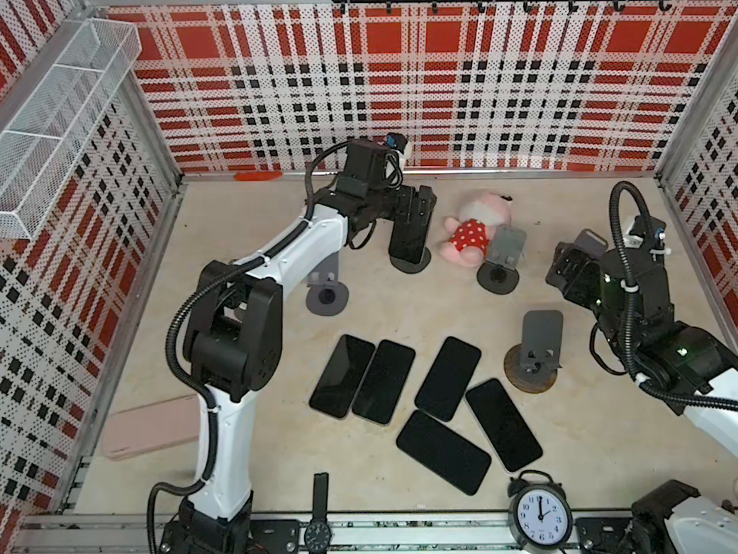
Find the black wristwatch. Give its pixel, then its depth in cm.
(317, 533), 75.7 cm
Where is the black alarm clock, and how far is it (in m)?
(540, 511), 0.755 m
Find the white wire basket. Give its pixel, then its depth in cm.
(15, 181), 70.7 cm
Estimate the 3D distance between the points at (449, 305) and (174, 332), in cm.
61.3
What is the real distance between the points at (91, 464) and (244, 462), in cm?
36.0
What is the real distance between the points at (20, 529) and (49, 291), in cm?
35.1
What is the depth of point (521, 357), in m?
0.864
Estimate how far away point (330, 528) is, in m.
0.772
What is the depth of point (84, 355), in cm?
93.3
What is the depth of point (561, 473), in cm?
82.3
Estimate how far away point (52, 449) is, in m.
0.847
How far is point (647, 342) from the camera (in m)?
0.570
